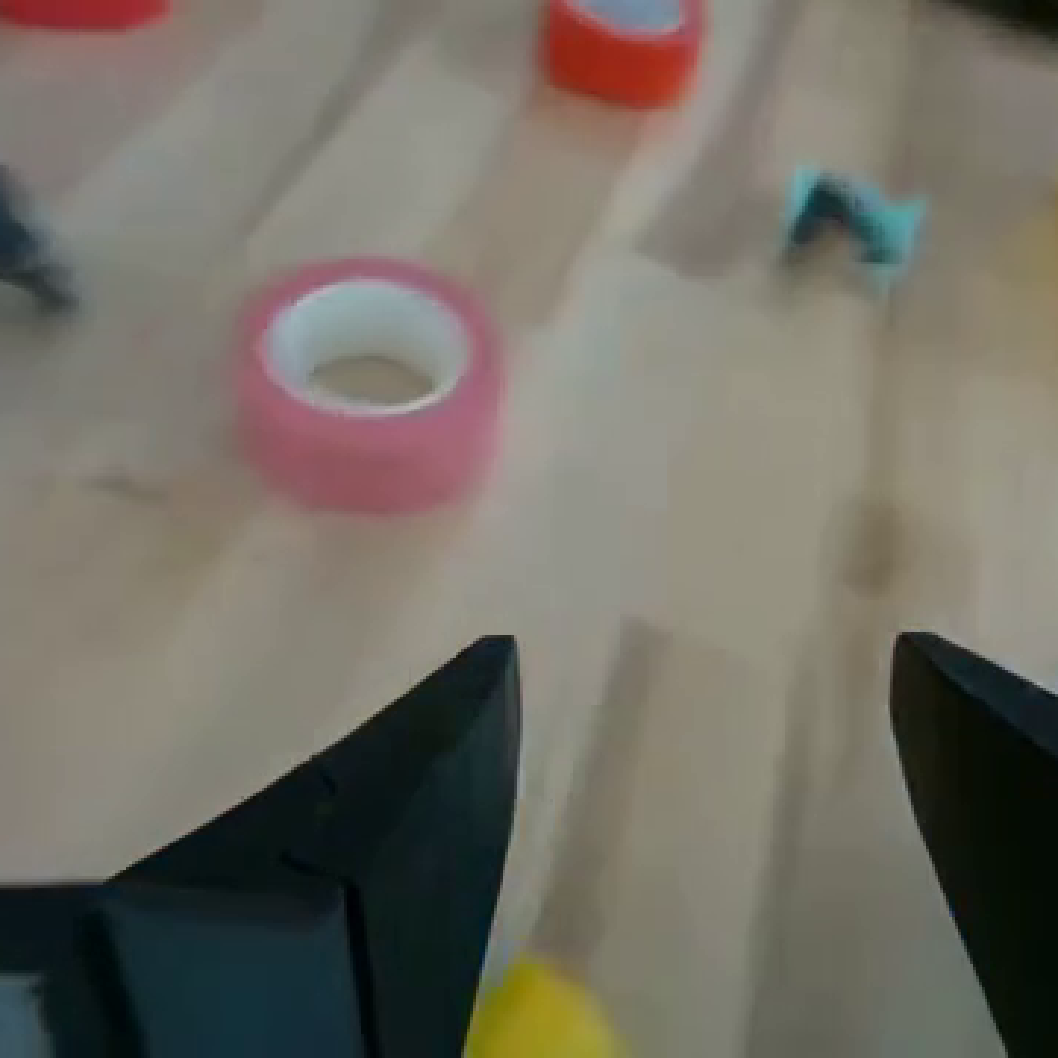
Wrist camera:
How far back from the lens is the pink roll seen at (371, 456)? Use m.
0.209 meters
In this image, is the pink roll seen at (371, 456) narrower than 0.03 meters?
no
